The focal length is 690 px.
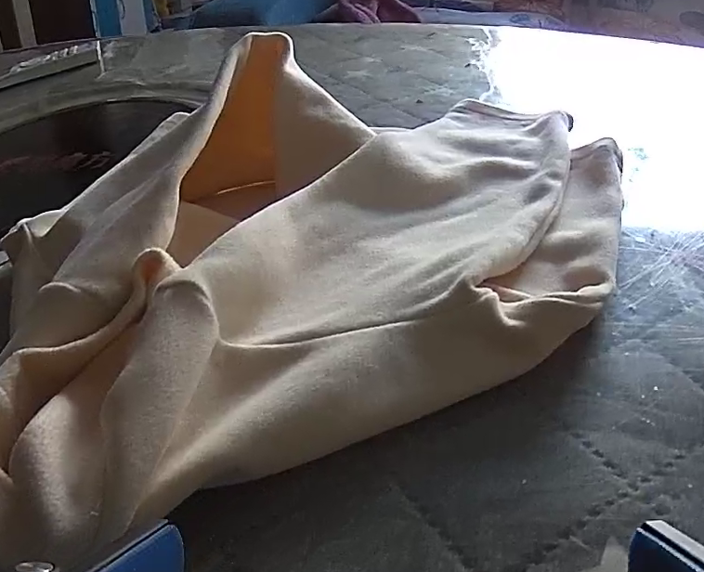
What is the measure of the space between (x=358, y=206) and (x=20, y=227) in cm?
15.1

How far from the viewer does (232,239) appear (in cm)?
22.5

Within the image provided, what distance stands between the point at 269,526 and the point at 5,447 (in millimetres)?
78

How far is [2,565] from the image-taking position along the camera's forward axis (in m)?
0.15

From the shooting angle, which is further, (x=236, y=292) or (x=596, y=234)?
(x=596, y=234)

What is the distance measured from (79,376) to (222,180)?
15.5 cm

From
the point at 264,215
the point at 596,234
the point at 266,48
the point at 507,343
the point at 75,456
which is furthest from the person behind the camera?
the point at 266,48

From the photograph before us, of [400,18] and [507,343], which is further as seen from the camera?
[400,18]

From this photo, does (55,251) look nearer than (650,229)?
Yes

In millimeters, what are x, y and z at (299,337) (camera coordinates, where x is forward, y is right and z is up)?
(218, -17, -16)

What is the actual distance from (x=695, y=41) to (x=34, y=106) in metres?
1.66

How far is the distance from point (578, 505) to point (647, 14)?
179.6 cm

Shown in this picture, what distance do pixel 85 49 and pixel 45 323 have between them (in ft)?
1.75

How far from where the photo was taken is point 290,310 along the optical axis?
0.24 m

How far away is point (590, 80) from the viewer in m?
0.49

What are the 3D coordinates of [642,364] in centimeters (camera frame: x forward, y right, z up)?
(22.6, 10.2, -2.6)

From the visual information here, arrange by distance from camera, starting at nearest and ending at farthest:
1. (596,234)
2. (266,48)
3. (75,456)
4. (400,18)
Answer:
(75,456) < (596,234) < (266,48) < (400,18)

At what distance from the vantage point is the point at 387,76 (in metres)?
0.51

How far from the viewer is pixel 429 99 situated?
17.90 inches

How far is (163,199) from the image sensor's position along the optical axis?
0.767ft

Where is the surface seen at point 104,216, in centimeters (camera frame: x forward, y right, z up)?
(24.4, -9.2, 2.7)

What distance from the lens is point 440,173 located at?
31.4cm

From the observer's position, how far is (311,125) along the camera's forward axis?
0.32m
